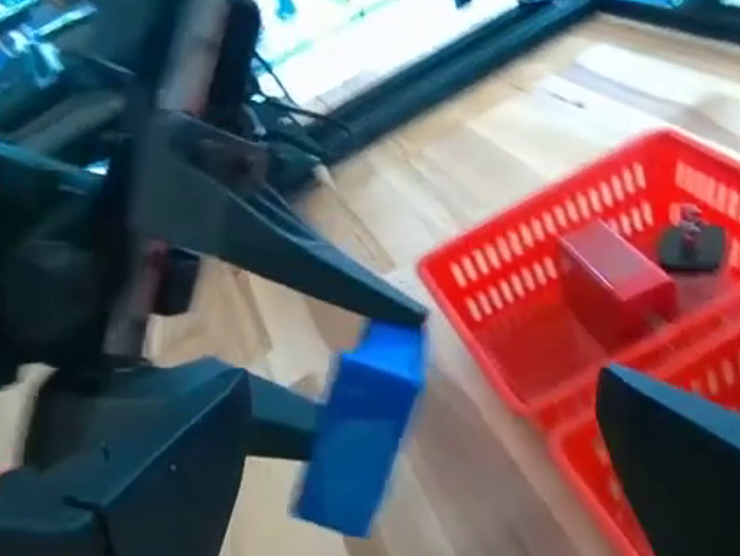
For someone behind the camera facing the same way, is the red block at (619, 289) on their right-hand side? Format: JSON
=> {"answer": "yes"}
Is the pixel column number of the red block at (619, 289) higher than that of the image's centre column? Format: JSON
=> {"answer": "yes"}
